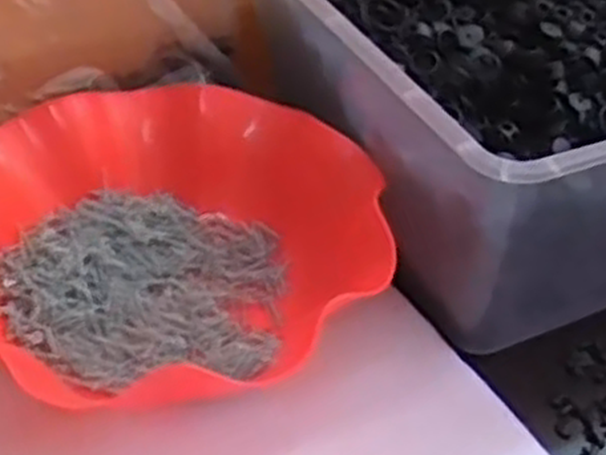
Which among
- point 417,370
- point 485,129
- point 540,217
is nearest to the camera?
point 540,217

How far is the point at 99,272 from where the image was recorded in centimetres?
47.9

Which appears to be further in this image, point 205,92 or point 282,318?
point 205,92

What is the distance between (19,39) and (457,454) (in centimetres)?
31.3

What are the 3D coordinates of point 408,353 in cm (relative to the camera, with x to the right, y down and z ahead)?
(5.4, 6.4, 45.5)

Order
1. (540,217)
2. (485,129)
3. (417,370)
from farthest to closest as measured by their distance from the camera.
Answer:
1. (485,129)
2. (417,370)
3. (540,217)

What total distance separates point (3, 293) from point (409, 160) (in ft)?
0.68

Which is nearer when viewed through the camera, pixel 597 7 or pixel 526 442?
pixel 526 442

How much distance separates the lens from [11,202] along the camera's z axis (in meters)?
0.49

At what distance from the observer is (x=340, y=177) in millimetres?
488

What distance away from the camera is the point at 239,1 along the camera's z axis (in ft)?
1.90

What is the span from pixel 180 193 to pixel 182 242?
37mm

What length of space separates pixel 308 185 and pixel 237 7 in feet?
0.48

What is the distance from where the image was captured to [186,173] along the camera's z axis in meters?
0.53

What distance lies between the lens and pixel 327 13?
45.8 centimetres

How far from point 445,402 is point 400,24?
237mm

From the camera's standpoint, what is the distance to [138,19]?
20.20 inches

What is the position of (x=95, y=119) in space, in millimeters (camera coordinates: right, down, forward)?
(-115, -60, 523)

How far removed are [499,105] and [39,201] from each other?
0.843 ft

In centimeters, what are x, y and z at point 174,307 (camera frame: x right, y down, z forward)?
(-6.5, 4.1, 46.9)

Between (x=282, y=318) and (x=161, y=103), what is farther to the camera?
(x=161, y=103)

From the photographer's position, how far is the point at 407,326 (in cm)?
46.9

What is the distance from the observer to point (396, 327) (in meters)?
0.47
